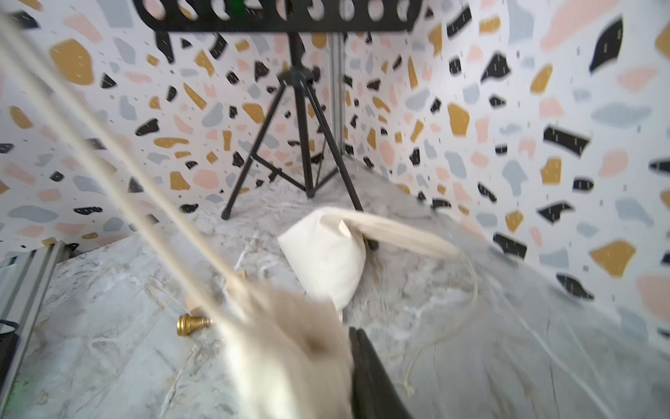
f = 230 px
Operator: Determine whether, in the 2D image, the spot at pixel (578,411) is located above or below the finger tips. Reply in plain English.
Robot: In the 2D image, the spot at pixel (578,411) is below the finger tips.
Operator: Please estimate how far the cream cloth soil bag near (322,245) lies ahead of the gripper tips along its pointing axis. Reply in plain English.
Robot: Looks like 21.2 cm.
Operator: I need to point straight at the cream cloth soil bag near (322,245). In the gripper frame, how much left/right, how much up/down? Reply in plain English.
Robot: The gripper should go 1.3 cm left and 10.4 cm down.
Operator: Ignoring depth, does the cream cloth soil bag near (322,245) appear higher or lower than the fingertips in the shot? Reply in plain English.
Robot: In the shot, the cream cloth soil bag near (322,245) appears higher than the fingertips.
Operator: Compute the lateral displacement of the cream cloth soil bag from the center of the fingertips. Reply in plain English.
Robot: Maybe 1.3 cm left.
